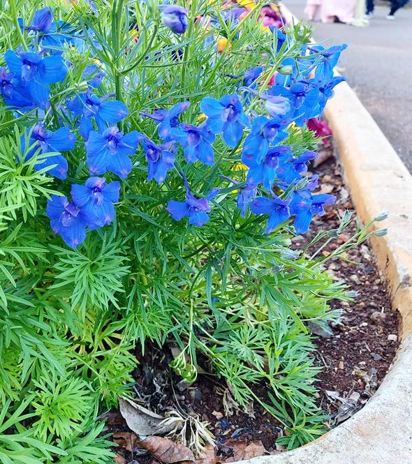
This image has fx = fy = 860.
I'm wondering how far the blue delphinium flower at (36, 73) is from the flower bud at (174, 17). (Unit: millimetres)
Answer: 98
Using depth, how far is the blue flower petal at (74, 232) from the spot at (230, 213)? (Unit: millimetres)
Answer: 140
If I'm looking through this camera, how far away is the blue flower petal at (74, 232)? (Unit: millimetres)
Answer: 587
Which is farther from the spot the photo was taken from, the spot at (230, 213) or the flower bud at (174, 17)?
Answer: spot at (230, 213)
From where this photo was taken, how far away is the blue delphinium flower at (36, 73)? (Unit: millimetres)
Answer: 556
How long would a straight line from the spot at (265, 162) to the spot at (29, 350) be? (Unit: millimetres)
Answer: 208
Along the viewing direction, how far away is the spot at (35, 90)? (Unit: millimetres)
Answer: 561
